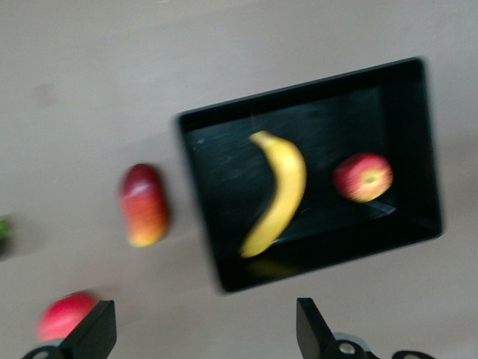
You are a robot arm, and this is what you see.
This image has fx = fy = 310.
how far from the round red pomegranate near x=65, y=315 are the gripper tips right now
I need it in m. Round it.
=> The round red pomegranate near x=65, y=315 is located 0.38 meters from the end effector's fingertips.
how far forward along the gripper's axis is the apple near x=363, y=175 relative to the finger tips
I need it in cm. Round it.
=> Projected onto the approach axis, the distance from the fingertips to the apple near x=363, y=175 comes to 27 centimeters.
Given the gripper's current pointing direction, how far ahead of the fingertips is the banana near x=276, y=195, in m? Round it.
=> Looking down the gripper's axis, the fingertips are behind the banana near x=276, y=195 by 0.30 meters.
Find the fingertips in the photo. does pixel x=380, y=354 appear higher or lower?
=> Pixel x=380, y=354 is lower in the photo.
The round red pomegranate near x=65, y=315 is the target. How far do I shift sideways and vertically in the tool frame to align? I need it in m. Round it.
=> To center the round red pomegranate near x=65, y=315 on the tool axis, the gripper moves 0.23 meters to the left and 0.15 meters down.
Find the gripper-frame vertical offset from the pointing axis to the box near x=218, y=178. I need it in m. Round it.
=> The TCP, moving up or down in the gripper frame to center on the box near x=218, y=178, needs to go 0.05 meters up.
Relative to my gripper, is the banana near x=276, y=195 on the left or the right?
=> With respect to the fingers, the banana near x=276, y=195 is located on the right.
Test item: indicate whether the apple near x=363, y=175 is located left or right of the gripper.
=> In this image, the apple near x=363, y=175 sits on the gripper's right.
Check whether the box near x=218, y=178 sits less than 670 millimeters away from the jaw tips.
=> yes
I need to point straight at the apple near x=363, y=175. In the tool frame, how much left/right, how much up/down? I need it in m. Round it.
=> Aligning the claw with the apple near x=363, y=175 in the tool frame takes 0.20 meters to the right and 0.06 meters up.
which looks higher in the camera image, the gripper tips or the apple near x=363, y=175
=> The apple near x=363, y=175 is higher in the camera image.
